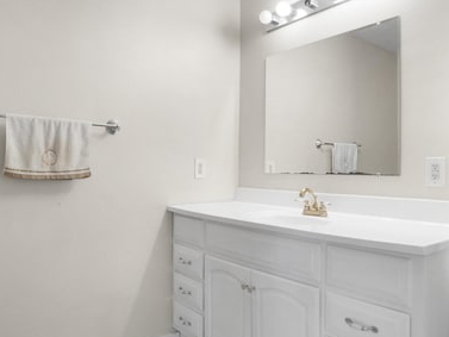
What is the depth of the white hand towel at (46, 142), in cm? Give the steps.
Opposite edges: (5, 146), (89, 146)
True size ≈ 38.3 cm
Apparent size = 89 - 5 = 84 px
Focal length ≈ 390 px
Distance from the camera = focal length * true size / apparent size = 390 * 38.3 / 84 = 177.8 cm
